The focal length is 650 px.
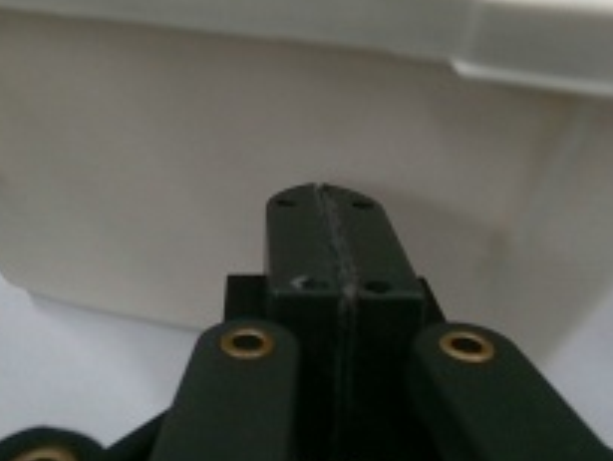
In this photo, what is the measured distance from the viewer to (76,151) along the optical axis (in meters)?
0.134

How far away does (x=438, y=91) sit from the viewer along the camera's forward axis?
8.5cm

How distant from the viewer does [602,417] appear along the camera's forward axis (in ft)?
0.590

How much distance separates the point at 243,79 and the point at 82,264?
9.2cm

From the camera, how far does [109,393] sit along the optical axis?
18.1 cm

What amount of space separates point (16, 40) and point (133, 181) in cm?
5.2

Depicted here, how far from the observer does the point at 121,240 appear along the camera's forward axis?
0.159m

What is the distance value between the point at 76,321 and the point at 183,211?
77 mm

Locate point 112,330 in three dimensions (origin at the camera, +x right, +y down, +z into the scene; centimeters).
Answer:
(-5.8, 3.0, 19.1)

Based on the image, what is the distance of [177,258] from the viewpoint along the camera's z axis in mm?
161

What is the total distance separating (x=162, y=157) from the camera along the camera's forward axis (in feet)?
0.429

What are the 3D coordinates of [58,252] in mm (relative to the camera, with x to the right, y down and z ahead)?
(-66, 6, 170)

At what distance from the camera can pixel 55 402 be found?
0.180 meters

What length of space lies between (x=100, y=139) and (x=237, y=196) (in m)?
0.032

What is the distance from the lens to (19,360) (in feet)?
0.608

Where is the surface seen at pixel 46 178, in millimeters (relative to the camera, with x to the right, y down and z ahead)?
(-60, -12, 144)
